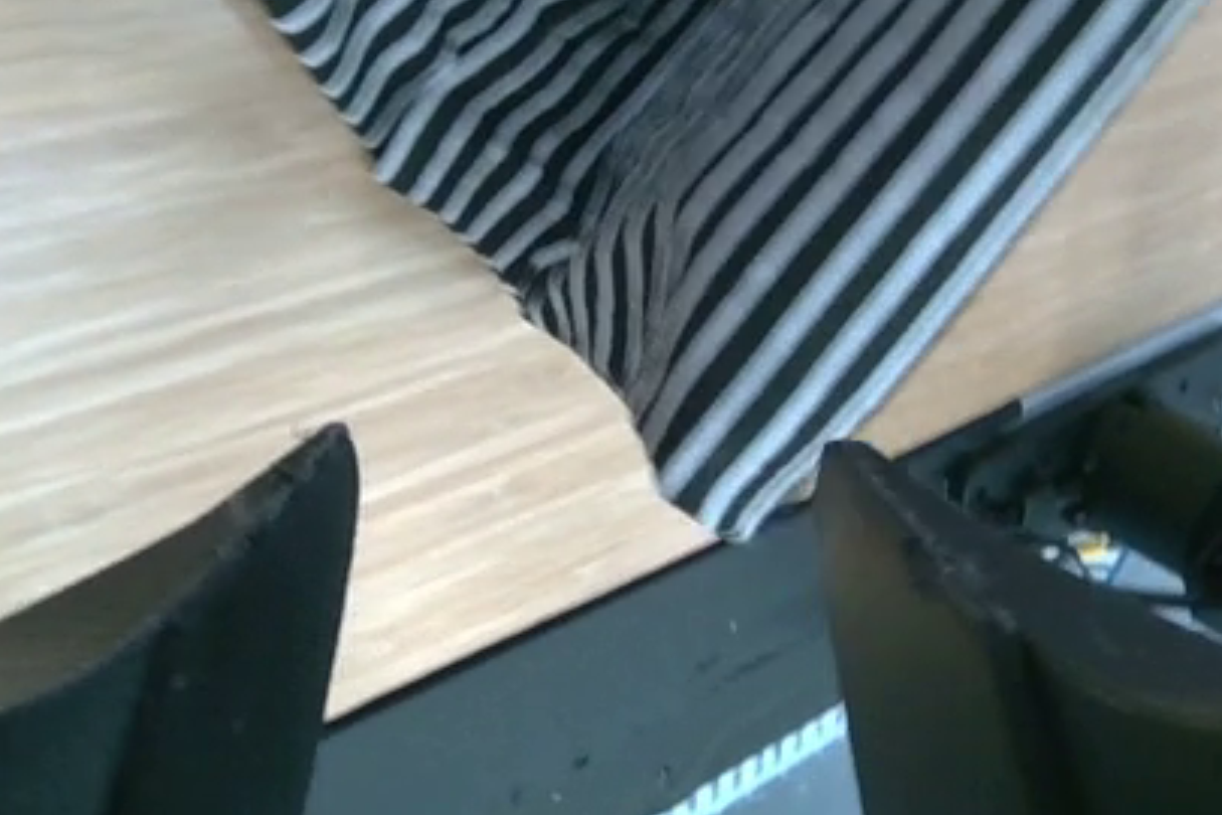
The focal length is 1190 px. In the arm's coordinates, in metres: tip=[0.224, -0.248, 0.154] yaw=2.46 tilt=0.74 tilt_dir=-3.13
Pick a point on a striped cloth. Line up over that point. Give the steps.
Striped cloth: pixel (743, 86)
Spot straight below the gripper: (215, 158)
Offset right in the image ~ 0.076 m
Offset up in the image ~ 0.023 m
Image right, in the arm's axes = (cos(yaw), sin(yaw)) = (cos(2.46), sin(2.46)) = (-0.777, 0.630)
Image up, in the arm's axes = (-sin(yaw), cos(yaw)) = (-0.630, -0.777)
Move = offset right * image right + offset up * image up = 0.076 * (-0.777, 0.630) + 0.023 * (-0.630, -0.777) = (-0.074, 0.030) m
New position = tip + move = (0.224, -0.248) + (-0.074, 0.030) = (0.150, -0.218) m
Distance to move = sqrt((-0.074)**2 + 0.030**2) = 0.080 m
Lined up before the move (within 0.02 m)? 0.080 >= 0.02, so no
